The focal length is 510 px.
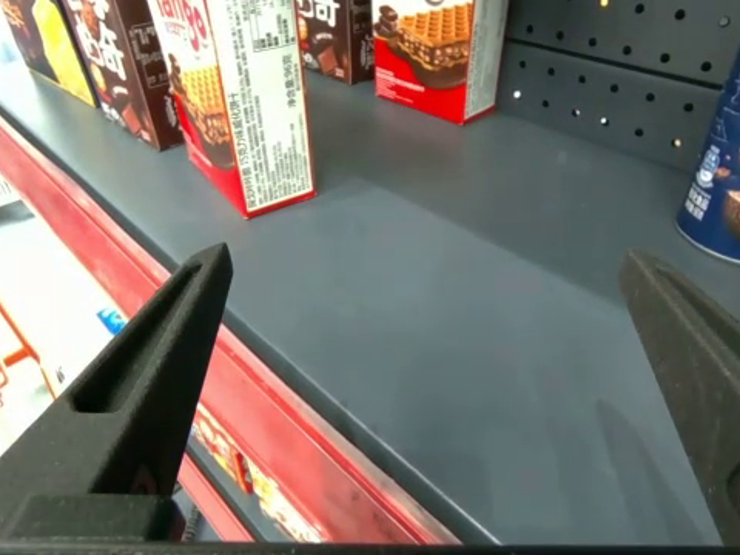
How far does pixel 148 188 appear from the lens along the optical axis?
350 millimetres

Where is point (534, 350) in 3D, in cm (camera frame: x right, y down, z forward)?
(7.9, 3.5, 23.9)

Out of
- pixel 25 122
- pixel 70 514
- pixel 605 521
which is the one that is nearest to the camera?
pixel 70 514

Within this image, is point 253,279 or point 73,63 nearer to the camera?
point 253,279

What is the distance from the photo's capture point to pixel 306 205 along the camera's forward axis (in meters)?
0.332

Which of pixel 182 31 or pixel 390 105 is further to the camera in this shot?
pixel 390 105

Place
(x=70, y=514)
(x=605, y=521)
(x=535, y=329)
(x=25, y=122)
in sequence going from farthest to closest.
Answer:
(x=25, y=122) > (x=535, y=329) > (x=605, y=521) > (x=70, y=514)

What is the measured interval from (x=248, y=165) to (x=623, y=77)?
0.279 meters

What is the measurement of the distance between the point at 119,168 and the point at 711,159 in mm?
382

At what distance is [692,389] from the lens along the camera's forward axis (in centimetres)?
9.2

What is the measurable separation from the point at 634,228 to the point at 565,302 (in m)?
0.089

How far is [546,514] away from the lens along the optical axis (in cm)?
18.3

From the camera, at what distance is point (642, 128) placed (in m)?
0.371

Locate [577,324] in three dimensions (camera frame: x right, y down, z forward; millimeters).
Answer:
(105, 24, 250)

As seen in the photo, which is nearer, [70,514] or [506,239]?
[70,514]

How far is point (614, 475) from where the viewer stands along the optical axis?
193 mm

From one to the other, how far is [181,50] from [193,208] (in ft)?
0.308

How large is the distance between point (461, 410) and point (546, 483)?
4.3 cm

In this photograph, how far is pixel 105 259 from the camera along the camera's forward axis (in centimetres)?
32.7

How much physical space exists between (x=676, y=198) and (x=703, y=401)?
296 mm

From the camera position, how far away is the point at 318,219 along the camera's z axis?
1.049ft

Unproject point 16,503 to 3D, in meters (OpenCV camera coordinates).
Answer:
(-0.043, 0.028, 0.064)

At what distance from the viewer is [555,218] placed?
316 mm
